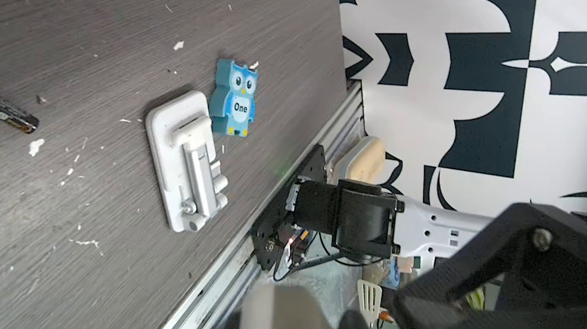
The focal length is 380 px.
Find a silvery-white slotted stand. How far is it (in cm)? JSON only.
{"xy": [193, 182], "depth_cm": 33.7}
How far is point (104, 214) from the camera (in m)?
0.282
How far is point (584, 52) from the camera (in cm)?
57.3
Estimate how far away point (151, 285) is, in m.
0.328
